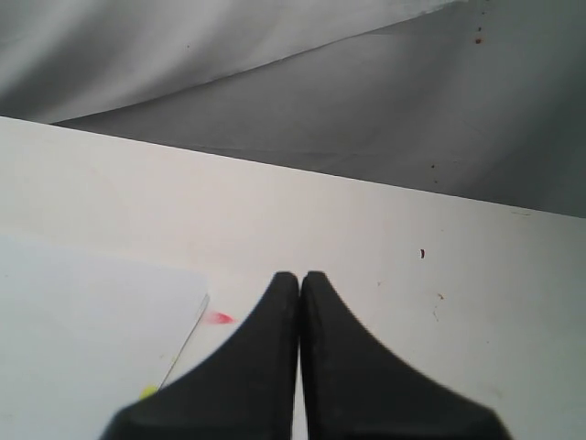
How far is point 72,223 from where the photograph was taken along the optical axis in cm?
53.3

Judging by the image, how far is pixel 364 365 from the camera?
0.236 ft

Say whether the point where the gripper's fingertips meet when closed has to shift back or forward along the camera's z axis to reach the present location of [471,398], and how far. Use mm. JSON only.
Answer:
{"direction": "forward", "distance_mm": 261}

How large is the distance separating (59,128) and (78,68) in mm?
265

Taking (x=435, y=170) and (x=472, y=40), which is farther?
(x=435, y=170)

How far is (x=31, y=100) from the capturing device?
3.231 feet

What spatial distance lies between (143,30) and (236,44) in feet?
0.59

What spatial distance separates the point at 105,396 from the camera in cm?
36.1

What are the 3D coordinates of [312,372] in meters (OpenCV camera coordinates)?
(0.004, 0.030, 0.080)

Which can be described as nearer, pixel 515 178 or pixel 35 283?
pixel 35 283

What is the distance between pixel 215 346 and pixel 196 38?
614mm

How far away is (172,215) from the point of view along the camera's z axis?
555mm

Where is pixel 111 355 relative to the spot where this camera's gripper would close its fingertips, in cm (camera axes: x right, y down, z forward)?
(-15.7, 9.9, 27.1)

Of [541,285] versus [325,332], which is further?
[541,285]

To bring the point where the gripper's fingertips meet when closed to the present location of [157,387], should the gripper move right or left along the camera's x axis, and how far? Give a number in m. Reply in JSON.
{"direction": "left", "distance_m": 0.111}

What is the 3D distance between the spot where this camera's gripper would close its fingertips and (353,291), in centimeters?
36.2

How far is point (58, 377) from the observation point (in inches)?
14.63

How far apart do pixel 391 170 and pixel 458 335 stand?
1.730ft

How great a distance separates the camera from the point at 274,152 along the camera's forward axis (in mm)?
958

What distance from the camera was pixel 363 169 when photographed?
0.94m

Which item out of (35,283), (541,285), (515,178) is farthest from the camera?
(515,178)

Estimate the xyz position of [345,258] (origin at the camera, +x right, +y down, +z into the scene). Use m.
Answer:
(0.060, 0.065, 0.511)

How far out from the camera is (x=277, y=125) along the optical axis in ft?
3.00

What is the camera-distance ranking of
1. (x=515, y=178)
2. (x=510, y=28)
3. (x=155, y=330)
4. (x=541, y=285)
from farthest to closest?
(x=515, y=178), (x=510, y=28), (x=541, y=285), (x=155, y=330)

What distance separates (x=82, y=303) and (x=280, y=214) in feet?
0.80

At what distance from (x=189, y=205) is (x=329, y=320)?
0.50 metres

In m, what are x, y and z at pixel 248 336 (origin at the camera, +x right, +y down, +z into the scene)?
(-0.008, 0.025, 0.083)
